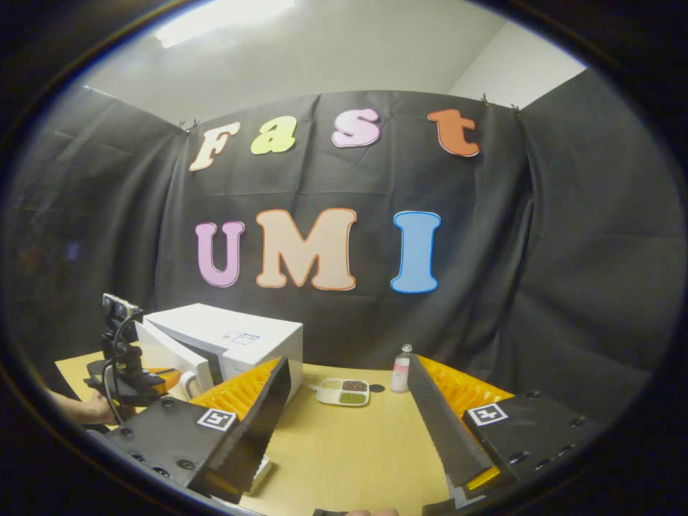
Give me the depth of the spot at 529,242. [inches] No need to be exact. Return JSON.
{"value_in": 26}

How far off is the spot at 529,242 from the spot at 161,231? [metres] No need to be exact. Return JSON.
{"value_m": 1.75}

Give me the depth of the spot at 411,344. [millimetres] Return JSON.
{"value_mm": 758}

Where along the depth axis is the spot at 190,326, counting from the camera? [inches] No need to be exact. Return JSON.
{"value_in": 19}

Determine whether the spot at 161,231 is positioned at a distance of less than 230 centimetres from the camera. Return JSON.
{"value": true}

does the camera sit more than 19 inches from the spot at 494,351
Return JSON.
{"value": true}

